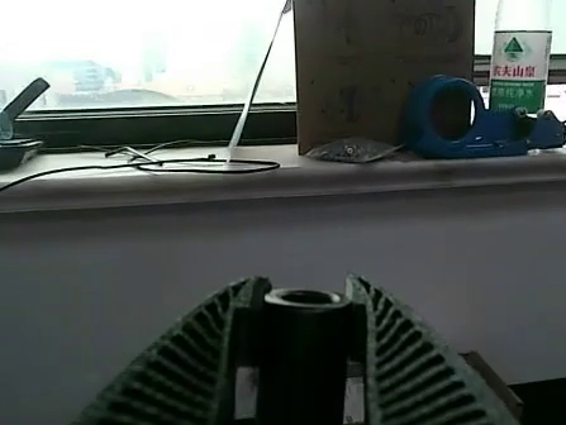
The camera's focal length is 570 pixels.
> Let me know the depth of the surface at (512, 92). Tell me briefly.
The distance between the lens and the surface at (512, 92) is 60.0 cm.
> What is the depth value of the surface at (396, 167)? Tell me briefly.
The camera is separated from the surface at (396, 167) by 52.6 cm.
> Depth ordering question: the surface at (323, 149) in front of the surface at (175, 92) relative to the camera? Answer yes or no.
yes
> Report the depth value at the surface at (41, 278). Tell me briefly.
From the lens, the surface at (41, 278) is about 54.6 cm away.
